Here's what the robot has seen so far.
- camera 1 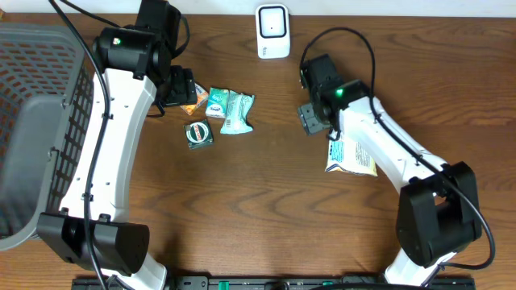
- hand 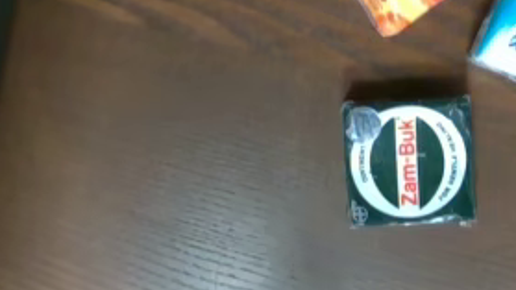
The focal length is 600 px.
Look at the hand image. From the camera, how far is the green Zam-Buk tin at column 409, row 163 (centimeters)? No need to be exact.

30 centimetres

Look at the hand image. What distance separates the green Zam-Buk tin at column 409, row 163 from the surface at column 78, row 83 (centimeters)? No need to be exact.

19 centimetres

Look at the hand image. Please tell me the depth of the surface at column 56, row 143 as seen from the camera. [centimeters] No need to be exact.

35 centimetres

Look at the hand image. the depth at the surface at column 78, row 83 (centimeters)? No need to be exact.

34 centimetres

